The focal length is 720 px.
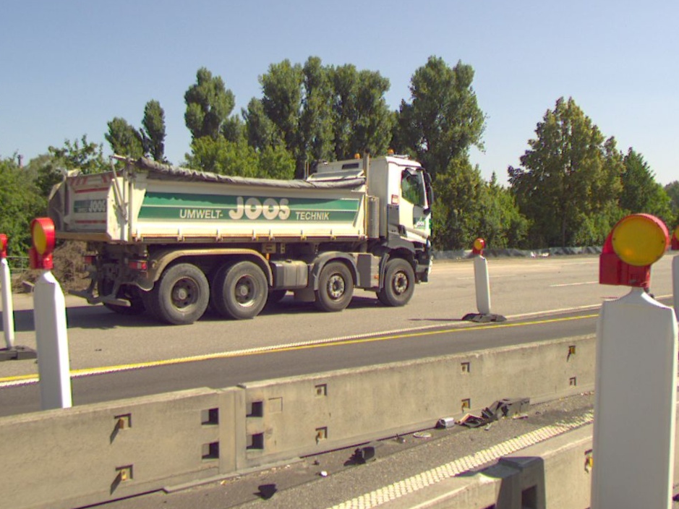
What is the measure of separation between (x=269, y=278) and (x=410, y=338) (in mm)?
3767

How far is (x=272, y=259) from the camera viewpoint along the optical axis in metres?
14.2

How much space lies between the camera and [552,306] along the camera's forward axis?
1699 cm

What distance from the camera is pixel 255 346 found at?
10069mm

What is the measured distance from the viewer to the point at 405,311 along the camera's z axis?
15.1 metres

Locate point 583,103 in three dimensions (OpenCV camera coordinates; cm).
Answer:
(1930, -1167, 5962)

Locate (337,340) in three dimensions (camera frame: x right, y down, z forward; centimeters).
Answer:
(-5, 124, 1083)

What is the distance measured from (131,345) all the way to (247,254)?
175 inches

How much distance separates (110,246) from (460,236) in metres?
39.3

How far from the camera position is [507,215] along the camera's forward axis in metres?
53.9

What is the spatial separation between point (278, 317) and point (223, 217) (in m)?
2.14

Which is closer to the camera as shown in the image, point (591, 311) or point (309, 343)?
point (309, 343)

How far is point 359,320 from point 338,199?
280 centimetres

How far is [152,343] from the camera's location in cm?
1019

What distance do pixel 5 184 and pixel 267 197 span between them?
75.5ft

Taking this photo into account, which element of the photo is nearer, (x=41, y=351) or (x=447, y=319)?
(x=41, y=351)

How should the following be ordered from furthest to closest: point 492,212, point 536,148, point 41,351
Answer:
point 536,148
point 492,212
point 41,351

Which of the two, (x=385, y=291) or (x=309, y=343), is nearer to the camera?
(x=309, y=343)

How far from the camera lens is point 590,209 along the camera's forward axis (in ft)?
206

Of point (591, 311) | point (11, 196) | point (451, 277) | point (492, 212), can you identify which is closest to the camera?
point (591, 311)

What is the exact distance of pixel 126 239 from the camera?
1146 centimetres

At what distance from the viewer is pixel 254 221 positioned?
13.6 m

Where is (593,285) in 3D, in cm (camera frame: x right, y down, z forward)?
(793, 92, 2385)
